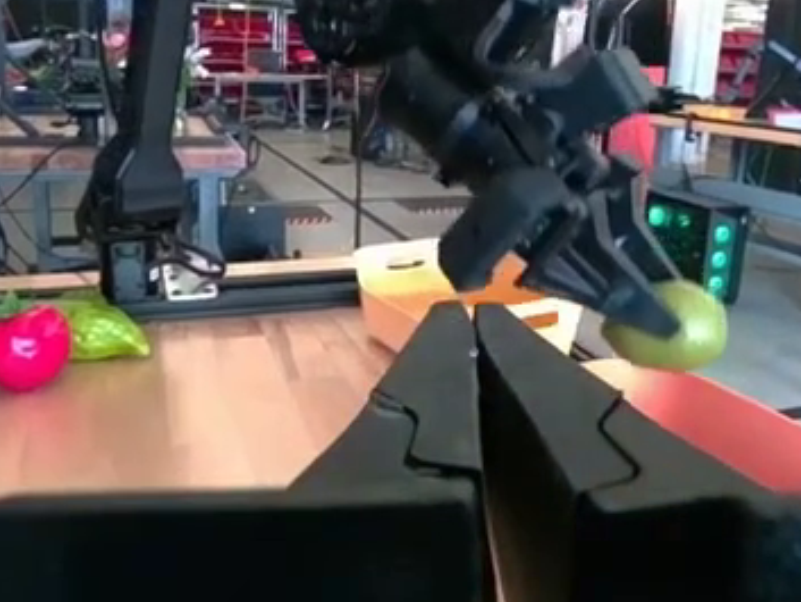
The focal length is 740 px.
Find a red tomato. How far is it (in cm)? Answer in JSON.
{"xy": [23, 344], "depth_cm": 56.1}
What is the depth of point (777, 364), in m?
3.028
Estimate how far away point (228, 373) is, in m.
0.615
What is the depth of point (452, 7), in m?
0.386
